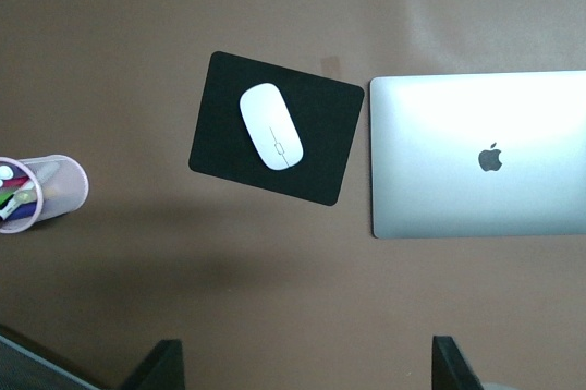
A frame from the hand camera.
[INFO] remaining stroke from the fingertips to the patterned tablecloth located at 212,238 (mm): Patterned tablecloth not visible.
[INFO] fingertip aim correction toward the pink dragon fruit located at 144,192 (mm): Pink dragon fruit not found.
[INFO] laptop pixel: 492,153
